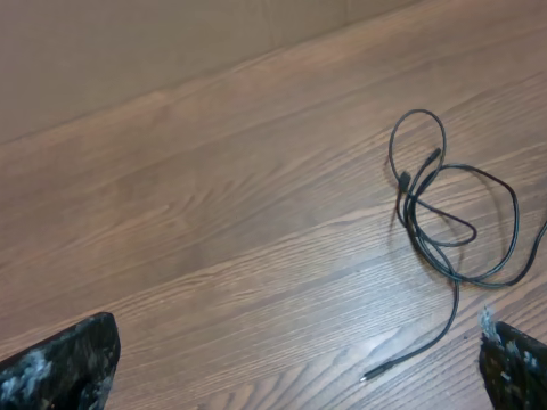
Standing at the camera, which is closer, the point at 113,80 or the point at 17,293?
the point at 17,293

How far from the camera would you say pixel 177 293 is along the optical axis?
19.89 inches

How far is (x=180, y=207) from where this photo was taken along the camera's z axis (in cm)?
57.0

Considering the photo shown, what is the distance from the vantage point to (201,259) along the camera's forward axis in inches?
20.56

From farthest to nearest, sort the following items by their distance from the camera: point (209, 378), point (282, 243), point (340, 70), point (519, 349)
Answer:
1. point (340, 70)
2. point (282, 243)
3. point (209, 378)
4. point (519, 349)

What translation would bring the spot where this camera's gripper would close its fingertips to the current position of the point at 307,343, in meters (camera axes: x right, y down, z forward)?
(0.033, 0.132, 0.347)

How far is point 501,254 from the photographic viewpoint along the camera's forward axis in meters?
0.44

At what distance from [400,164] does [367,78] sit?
0.18 m

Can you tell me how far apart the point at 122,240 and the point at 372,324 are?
372mm

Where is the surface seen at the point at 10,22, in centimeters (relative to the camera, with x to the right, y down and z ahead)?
(-37.2, -26.1, 55.8)

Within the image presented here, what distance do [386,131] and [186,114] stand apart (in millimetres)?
344

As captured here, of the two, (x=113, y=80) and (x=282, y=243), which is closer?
(x=282, y=243)

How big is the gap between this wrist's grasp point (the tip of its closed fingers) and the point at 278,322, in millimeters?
382

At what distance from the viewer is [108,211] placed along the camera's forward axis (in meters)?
0.59

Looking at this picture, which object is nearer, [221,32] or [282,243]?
[282,243]

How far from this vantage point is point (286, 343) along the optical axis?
44.6cm

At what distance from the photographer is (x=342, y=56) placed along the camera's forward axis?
659 mm

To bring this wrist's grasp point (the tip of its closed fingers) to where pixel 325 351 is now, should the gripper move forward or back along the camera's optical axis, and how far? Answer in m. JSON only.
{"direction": "forward", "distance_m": 0.338}

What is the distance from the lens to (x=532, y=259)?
0.43m

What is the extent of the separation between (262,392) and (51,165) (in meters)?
0.52

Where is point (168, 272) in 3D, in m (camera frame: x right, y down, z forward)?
(-0.143, 0.093, 0.523)

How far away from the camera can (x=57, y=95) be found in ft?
2.18

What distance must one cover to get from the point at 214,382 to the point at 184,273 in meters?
0.15

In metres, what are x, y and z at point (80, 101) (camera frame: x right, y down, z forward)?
(-0.341, -0.183, 0.686)

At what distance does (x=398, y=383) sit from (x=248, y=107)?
1.554ft

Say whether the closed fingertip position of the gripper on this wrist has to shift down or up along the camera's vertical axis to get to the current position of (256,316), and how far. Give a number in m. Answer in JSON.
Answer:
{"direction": "down", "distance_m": 0.106}

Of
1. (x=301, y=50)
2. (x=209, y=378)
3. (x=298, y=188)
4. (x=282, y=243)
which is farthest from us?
(x=301, y=50)
